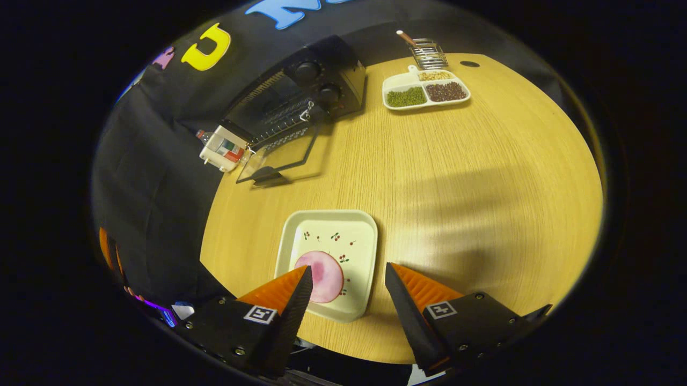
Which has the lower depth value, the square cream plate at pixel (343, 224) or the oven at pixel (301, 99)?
The square cream plate
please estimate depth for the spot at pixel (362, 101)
319 mm
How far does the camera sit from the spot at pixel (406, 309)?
77 mm
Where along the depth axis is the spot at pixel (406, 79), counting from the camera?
260 mm
